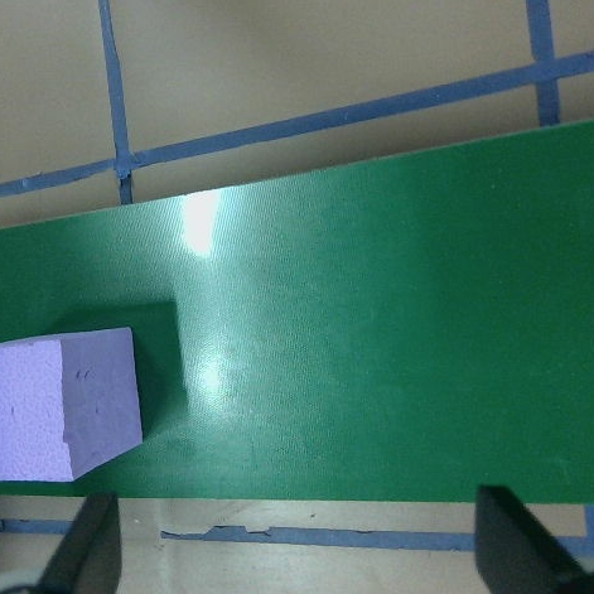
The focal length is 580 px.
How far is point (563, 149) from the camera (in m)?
0.225
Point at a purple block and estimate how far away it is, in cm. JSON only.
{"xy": [47, 404], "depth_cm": 24.5}
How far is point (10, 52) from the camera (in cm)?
39.6
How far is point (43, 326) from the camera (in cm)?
31.6
